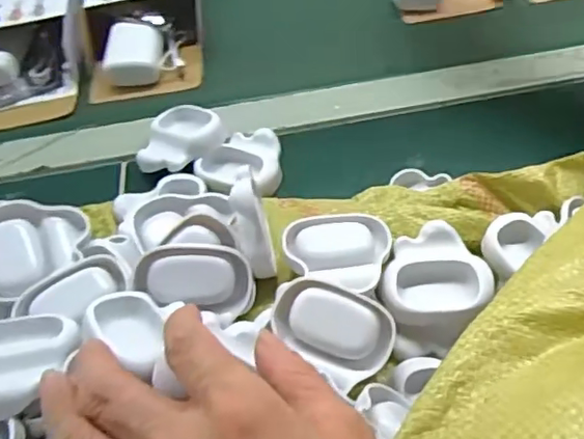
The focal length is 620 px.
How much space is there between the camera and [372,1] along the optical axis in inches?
22.41

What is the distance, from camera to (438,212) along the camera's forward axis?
14.90 inches

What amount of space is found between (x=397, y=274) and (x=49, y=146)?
11.77 inches

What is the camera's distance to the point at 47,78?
546 mm

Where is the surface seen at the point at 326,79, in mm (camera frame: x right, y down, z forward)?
(29, -119, 517)

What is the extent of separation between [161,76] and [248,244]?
23.6 centimetres

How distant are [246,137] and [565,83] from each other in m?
0.253

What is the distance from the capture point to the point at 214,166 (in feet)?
1.496

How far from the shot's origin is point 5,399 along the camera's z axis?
0.957 ft

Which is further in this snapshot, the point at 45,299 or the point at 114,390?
the point at 45,299

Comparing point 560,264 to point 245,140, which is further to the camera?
point 245,140

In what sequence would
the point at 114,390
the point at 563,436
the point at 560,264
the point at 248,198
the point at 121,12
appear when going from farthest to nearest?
the point at 121,12
the point at 248,198
the point at 560,264
the point at 114,390
the point at 563,436

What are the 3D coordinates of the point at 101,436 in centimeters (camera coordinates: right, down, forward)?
(-6.9, 7.9, 23.8)

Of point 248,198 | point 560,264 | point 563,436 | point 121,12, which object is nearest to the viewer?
point 563,436

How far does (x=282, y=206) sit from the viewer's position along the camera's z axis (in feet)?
1.400

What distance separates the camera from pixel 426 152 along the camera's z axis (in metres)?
0.467

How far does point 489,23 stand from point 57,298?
0.409m

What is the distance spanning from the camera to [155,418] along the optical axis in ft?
0.759

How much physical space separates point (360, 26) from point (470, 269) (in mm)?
293

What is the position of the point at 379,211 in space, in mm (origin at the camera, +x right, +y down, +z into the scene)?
(56, -5, 389)

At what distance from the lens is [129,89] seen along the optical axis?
52.8 centimetres

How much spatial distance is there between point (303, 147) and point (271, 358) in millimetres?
233
